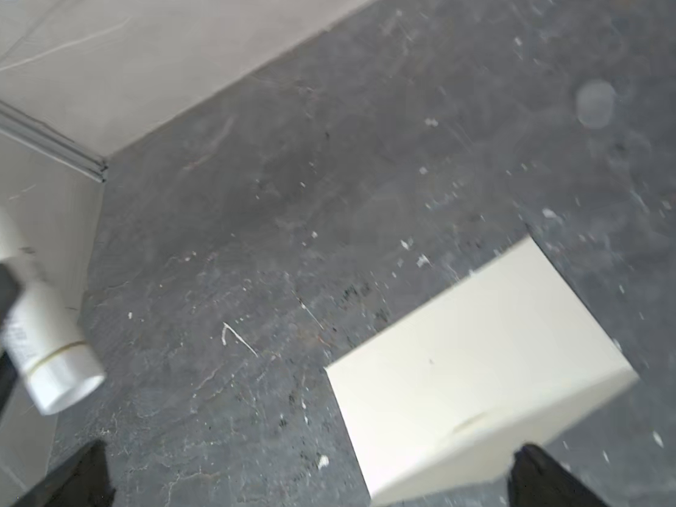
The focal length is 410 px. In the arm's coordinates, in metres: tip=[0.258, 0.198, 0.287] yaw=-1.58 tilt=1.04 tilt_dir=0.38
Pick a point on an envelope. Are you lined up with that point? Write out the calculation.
Envelope: at (481, 379)
Going straight down, the gripper lands at: (511, 445)
Gap right in the image ≈ -0.013 m
Gap up in the image ≈ 0.045 m
Image right, in the arm's axes = (cos(yaw), sin(yaw)) = (cos(-1.58), sin(-1.58)) = (-0.009, -1.000)
Image up, in the arm's axes = (-sin(yaw), cos(yaw)) = (1.000, -0.009)
Move = gap right × image right + gap up × image up = -0.013 × (-0.009, -1.000) + 0.045 × (1.000, -0.009) = (0.045, 0.013) m
Target = tip + move = (0.258, 0.198) + (0.045, 0.013) = (0.303, 0.211) m
Distance to move = √(0.045² + 0.013²) = 0.047 m
Lined up (within 0.02 m)? 0.047 ≥ 0.02, so no
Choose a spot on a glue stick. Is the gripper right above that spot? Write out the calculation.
Glue stick: at (31, 317)
Going straight down, the gripper lands at: (511, 445)
Gap right in the image ≈ -0.130 m
Gap up in the image ≈ 0.049 m
Image right, in the arm's axes = (cos(yaw), sin(yaw)) = (cos(-1.58), sin(-1.58)) = (-0.009, -1.000)
Image up, in the arm's axes = (-sin(yaw), cos(yaw)) = (1.000, -0.009)
Move = gap right × image right + gap up × image up = -0.130 × (-0.009, -1.000) + 0.049 × (1.000, -0.009) = (0.050, 0.130) m
Target = tip + move = (0.258, 0.198) + (0.050, 0.130) = (0.308, 0.328) m
Distance to move = √(0.050² + 0.130²) = 0.139 m
Lined up (within 0.02 m)? 0.139 ≥ 0.02, so no
